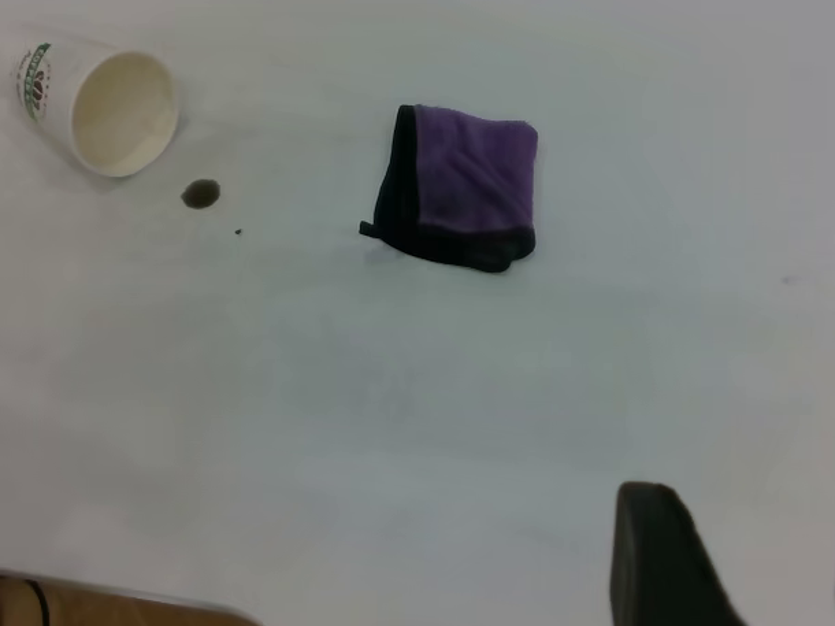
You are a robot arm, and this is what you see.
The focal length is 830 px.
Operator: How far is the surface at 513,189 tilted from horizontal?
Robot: 15°
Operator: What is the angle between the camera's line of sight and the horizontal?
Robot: 59°
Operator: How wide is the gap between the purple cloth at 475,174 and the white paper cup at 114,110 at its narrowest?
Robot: 174 millimetres
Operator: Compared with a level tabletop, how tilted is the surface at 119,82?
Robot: 78°
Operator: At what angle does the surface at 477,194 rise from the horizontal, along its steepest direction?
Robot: 7°
